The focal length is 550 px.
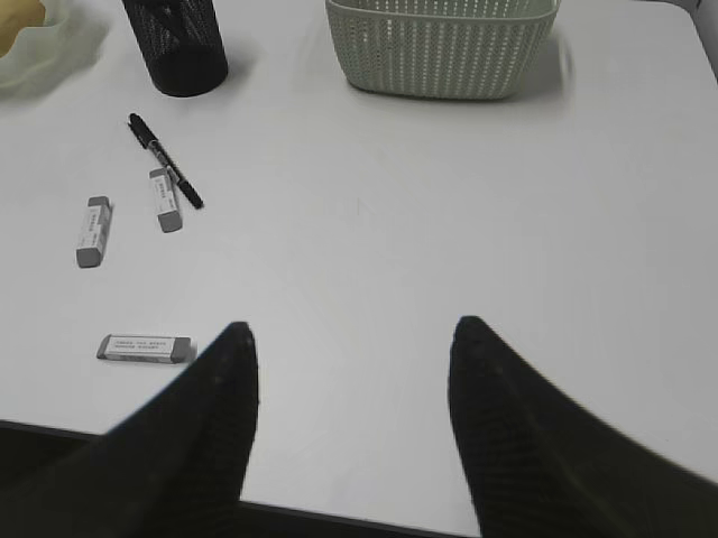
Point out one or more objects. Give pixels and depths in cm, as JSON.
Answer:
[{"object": "desk", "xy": [449, 247], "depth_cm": 40.6}, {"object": "pen", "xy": [165, 160], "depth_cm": 46.3}, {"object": "dark strip", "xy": [45, 443], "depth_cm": 33.1}]

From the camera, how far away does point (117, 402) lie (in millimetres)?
342

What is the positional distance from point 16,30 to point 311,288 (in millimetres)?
412

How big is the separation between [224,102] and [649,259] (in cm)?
38.3

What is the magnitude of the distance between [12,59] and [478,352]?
61.2cm

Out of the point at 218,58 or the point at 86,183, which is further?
the point at 218,58

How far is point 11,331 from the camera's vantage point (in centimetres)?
37.6

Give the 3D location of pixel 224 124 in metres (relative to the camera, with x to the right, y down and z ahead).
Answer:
(-0.123, -0.112, 0.498)

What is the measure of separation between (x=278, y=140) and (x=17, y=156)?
0.746 ft

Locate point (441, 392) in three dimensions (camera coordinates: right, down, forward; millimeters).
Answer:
(49, 88, 338)

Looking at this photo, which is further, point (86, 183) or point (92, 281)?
point (86, 183)

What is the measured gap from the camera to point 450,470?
1.020ft

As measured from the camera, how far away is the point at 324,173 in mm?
457

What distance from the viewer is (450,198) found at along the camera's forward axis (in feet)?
1.427

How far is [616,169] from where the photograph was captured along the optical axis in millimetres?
448

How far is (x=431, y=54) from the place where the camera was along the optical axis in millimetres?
465

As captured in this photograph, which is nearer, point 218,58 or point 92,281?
point 92,281

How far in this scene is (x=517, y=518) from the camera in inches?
3.18
